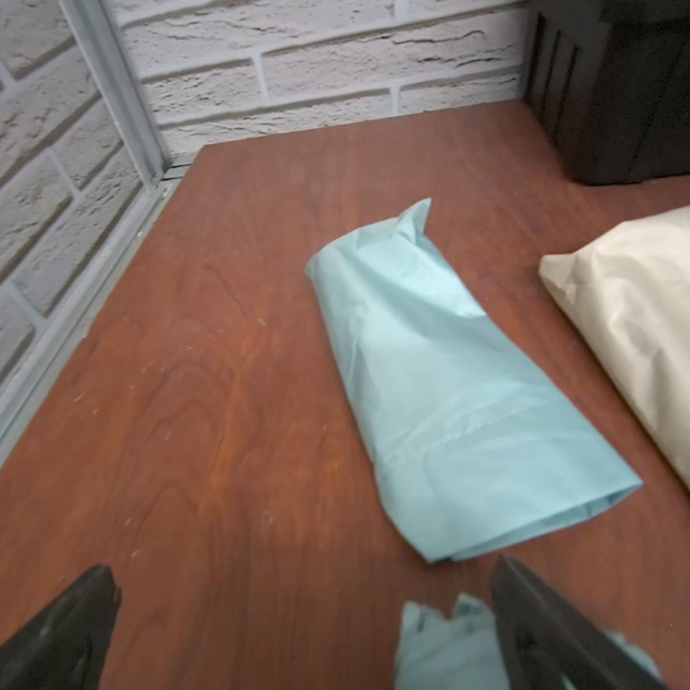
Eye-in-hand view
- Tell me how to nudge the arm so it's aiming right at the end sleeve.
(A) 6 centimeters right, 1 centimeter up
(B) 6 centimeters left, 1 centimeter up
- A
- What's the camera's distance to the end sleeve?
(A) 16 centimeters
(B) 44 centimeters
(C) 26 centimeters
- A
